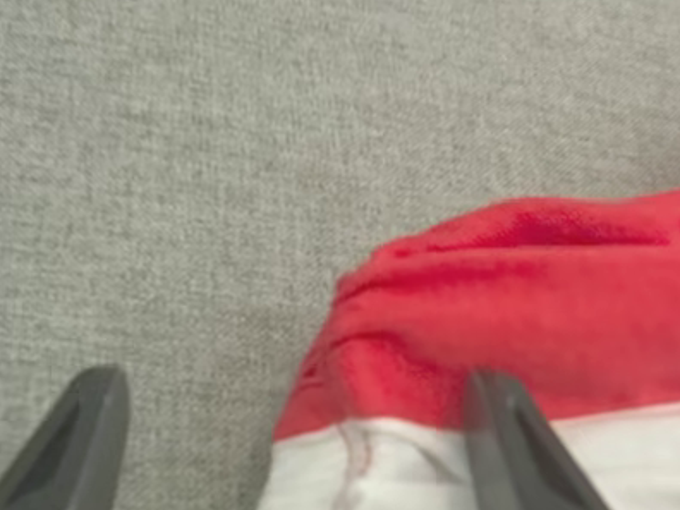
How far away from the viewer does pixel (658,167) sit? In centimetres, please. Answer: 19.0 cm
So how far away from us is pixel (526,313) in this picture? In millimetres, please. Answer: 105 mm
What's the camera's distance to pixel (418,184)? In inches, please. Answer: 6.4 in
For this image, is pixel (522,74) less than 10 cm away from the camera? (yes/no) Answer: no
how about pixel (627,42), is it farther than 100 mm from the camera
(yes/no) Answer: yes
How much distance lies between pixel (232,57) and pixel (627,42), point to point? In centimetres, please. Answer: 10.2 cm
